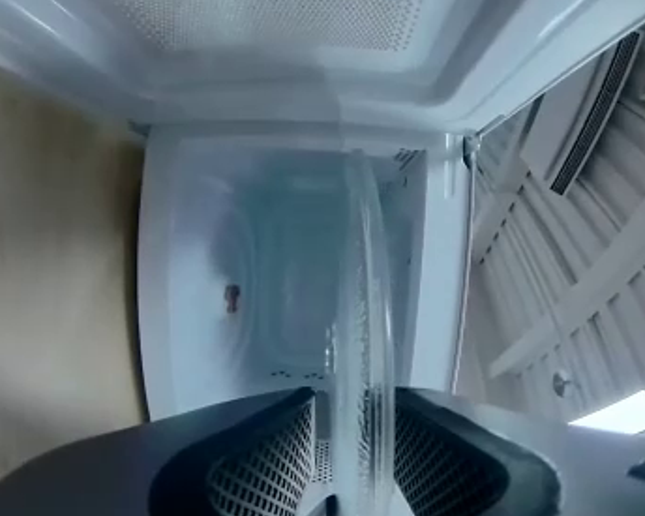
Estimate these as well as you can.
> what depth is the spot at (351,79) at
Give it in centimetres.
12.5
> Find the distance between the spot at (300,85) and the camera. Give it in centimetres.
13.3
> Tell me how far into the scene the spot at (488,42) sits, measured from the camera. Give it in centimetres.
7.4
